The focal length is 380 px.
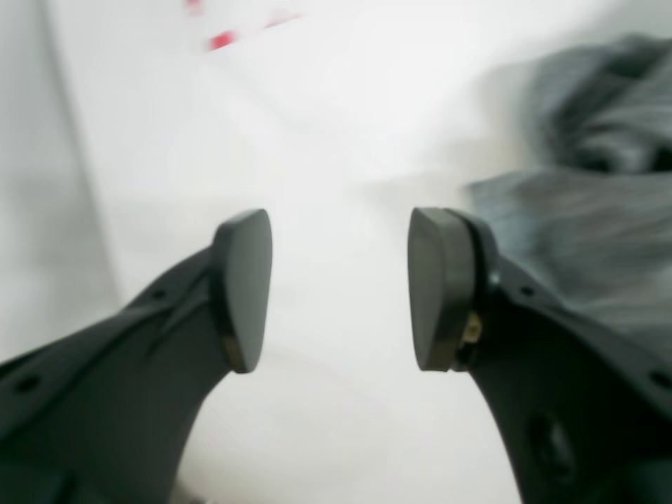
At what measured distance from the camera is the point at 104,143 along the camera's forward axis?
33.9 cm

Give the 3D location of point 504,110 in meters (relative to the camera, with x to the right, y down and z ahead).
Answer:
(0.083, -0.070, 0.185)

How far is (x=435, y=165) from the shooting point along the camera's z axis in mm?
206

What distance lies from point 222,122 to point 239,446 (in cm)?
27.6

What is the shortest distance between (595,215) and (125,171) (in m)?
0.345

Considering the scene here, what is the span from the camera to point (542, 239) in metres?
0.186

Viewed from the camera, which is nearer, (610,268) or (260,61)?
(610,268)

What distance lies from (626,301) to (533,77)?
115mm

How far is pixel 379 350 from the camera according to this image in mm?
249

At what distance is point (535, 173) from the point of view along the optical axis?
0.181 m

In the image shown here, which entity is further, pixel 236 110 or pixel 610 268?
pixel 236 110

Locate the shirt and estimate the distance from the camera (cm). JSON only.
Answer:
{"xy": [650, 232], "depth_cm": 16.2}

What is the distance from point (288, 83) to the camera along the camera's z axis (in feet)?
0.788

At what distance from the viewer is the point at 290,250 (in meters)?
0.266

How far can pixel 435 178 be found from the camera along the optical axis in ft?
0.680

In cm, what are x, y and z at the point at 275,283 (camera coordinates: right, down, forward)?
(-4.4, 2.3, 28.0)

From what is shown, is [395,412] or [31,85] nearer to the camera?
[395,412]

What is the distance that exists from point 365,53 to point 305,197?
0.091m
